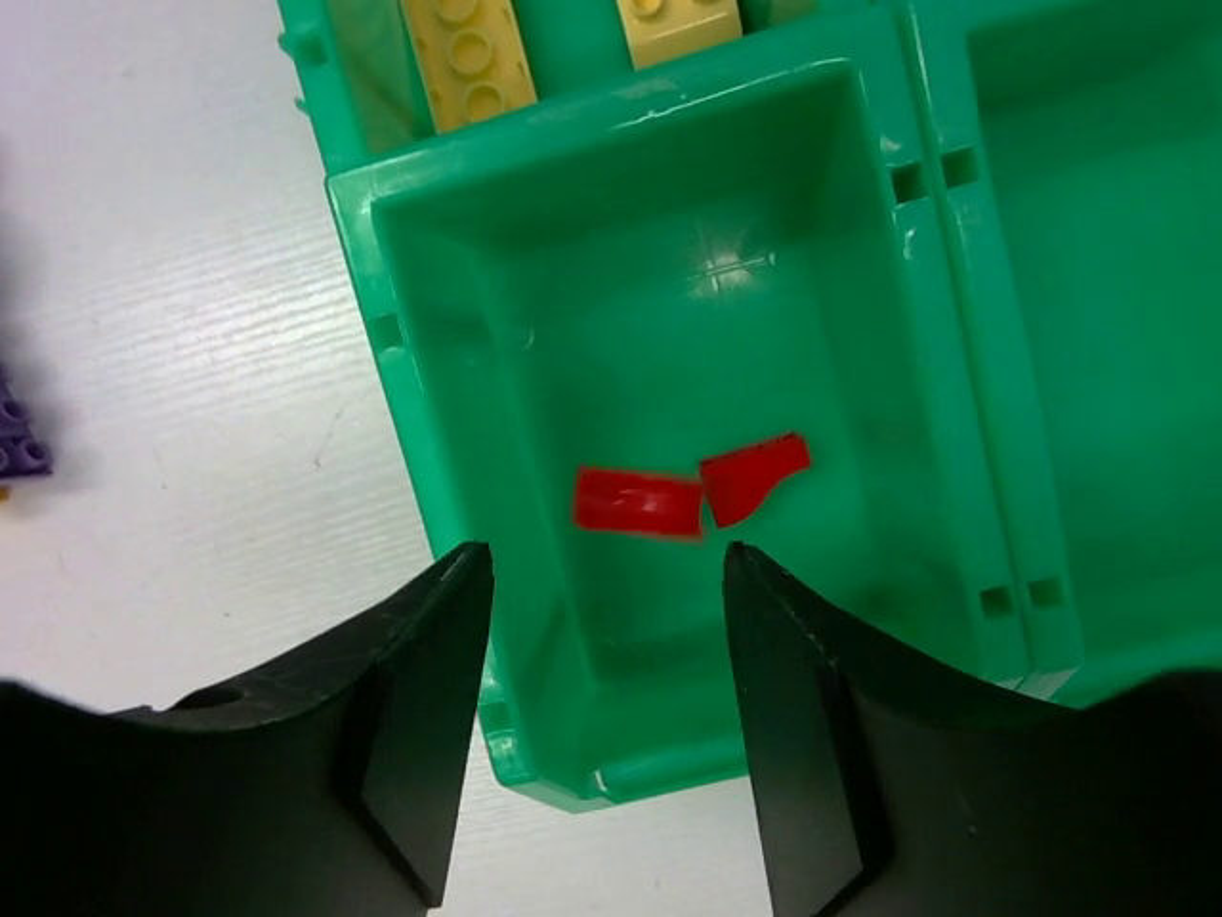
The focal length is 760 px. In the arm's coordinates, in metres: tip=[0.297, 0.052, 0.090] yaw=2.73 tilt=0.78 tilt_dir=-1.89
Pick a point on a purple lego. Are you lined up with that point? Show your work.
Purple lego: pixel (31, 459)
Going straight down, the gripper lands at: (632, 503)
Error right in the picture ≈ -0.201 m
Error up in the picture ≈ 0.013 m
Picture right, in the arm's axes = (cos(yaw), sin(yaw)) = (cos(2.73), sin(2.73)) = (-0.916, 0.400)
Picture up, in the arm's axes = (-sin(yaw), cos(yaw)) = (-0.400, -0.916)
Move = error right × picture right + error up × picture up = -0.201 × (-0.916, 0.400) + 0.013 × (-0.400, -0.916) = (0.179, -0.092) m
Target = tip + move = (0.297, 0.052) + (0.179, -0.092) = (0.476, -0.040) m
Length of the move = √(0.179² + (-0.092)²) = 0.201 m
Lined up (within 0.02 m)? 0.201 ≥ 0.02, so no
